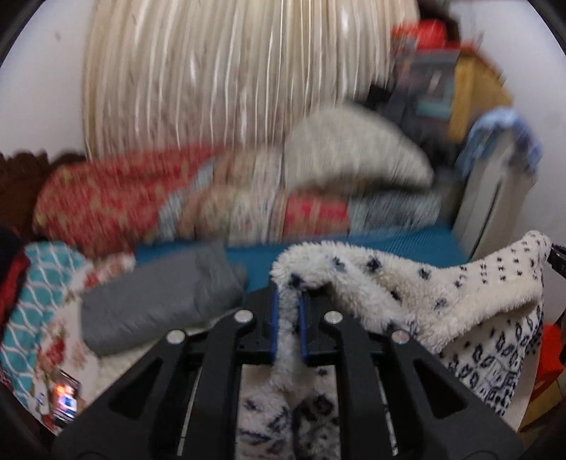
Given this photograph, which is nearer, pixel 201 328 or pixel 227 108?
pixel 201 328

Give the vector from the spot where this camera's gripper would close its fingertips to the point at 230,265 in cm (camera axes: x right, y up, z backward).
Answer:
(-12.5, -5.4, -36.1)

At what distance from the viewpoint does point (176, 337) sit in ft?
0.216

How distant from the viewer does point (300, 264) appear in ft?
0.371

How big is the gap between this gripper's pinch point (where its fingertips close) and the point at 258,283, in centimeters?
46.4

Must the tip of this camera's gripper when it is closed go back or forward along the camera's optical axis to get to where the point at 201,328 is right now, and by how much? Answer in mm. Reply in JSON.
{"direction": "forward", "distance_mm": 295}

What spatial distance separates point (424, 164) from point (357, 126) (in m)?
0.326

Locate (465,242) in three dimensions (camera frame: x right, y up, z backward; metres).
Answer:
(0.816, -0.070, -0.750)

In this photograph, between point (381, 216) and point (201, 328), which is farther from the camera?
point (381, 216)

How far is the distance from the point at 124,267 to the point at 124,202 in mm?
248

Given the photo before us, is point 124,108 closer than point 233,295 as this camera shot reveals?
No

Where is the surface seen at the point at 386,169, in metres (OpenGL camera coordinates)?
(0.369, 0.209, -0.722)

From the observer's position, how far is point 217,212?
0.689 metres

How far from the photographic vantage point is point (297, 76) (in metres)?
1.012

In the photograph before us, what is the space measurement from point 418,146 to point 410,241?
1.415 ft

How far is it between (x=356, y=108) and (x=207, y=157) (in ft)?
2.587

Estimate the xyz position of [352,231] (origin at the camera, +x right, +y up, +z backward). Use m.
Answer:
(0.234, -0.015, -0.737)

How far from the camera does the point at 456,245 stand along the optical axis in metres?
0.670

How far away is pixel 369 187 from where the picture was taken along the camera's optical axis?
2.586 ft

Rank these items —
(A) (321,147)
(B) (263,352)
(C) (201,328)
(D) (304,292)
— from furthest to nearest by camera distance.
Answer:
(A) (321,147)
(C) (201,328)
(D) (304,292)
(B) (263,352)

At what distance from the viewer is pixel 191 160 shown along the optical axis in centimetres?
95.5

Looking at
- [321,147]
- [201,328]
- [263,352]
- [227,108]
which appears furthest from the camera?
[227,108]

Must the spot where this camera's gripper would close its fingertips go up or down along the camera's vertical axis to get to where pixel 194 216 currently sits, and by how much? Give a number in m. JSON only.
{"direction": "up", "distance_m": 0.068}

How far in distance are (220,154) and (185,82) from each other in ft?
1.537

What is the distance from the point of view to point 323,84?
3.482 feet

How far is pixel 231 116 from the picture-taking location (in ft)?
3.456

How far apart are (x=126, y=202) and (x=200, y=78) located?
2.478 feet
